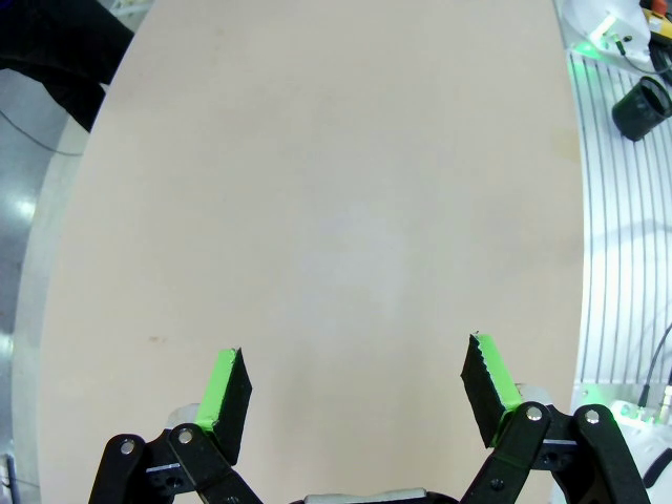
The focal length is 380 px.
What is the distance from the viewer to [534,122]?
38.0cm

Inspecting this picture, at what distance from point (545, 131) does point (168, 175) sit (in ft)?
1.418

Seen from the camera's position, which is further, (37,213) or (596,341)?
(37,213)

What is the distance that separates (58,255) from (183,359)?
21.7 centimetres

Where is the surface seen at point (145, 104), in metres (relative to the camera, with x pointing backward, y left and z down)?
(-0.413, 0.240, -0.193)

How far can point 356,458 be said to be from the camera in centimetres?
32.6

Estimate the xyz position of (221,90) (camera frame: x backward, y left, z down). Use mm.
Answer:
(-409, 136, -198)

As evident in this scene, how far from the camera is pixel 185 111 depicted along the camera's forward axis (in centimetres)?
40.7

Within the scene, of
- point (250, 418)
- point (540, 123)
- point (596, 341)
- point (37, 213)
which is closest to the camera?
point (250, 418)

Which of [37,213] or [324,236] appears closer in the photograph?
[324,236]

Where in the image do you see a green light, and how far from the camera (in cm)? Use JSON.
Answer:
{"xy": [587, 46], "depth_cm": 55.3}

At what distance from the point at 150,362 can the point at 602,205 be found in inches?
26.16

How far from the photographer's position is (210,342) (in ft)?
1.163

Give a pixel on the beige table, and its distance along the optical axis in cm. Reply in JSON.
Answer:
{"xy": [336, 189], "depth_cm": 37.7}

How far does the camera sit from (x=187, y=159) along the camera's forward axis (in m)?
0.394

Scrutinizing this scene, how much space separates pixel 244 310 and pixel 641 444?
0.499 m

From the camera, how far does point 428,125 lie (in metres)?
0.385

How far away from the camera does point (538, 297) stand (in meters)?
0.344

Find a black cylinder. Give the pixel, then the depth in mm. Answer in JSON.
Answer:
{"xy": [643, 103], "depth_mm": 454}

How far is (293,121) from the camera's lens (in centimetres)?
39.4
